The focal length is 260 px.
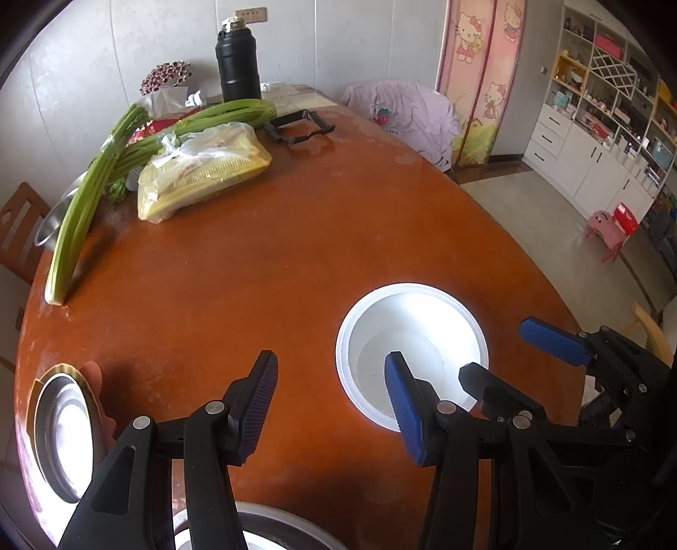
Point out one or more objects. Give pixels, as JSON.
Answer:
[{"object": "metal plate", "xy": [59, 440]}]

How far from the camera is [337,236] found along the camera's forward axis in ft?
0.97

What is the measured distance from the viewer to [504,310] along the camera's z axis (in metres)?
0.24

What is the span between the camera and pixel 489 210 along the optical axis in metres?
1.53

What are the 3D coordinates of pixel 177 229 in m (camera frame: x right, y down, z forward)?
(-0.217, -0.084, 0.310)

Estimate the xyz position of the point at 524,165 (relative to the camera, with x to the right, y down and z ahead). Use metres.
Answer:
(2.125, -1.386, 2.089)

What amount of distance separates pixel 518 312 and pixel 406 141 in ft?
3.71

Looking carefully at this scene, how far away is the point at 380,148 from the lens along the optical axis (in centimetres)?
43.0

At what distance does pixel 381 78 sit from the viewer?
969 millimetres

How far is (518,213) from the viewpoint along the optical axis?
155.9cm

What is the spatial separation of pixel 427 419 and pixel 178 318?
0.823ft

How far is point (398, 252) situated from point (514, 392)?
0.21 m

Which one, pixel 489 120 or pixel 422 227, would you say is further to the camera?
pixel 489 120

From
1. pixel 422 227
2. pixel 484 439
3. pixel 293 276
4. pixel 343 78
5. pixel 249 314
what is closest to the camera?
pixel 484 439

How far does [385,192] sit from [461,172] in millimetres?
1918

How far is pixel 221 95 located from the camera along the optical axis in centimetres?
74.0

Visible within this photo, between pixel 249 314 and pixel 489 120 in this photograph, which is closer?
pixel 249 314

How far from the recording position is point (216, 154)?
12.71 inches
